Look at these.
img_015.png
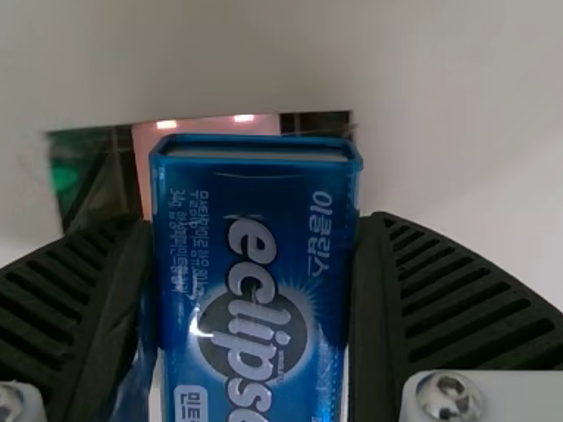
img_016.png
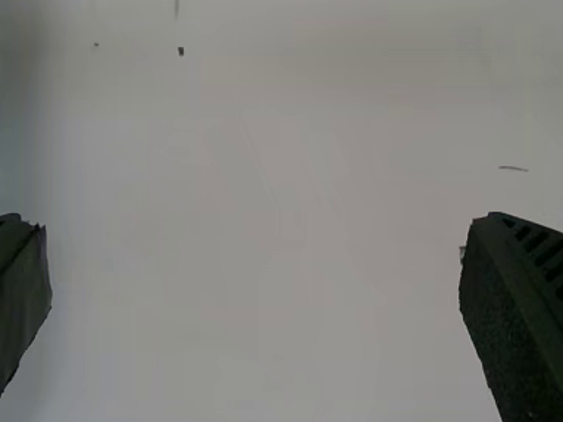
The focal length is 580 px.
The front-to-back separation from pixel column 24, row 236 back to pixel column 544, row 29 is 342 mm.
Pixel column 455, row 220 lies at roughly 410 mm from the camera.
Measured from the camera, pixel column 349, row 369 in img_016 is 382 mm away.
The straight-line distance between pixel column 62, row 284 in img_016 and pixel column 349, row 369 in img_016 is 192 mm.
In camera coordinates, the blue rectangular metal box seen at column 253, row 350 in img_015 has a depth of 115 mm.
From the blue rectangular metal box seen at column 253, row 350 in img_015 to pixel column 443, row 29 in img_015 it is 81 mm.
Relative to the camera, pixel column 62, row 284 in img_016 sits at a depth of 365 mm.
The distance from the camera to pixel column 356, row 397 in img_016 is 380 mm.
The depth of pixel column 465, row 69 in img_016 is 431 mm.
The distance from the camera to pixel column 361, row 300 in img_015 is 96 mm.
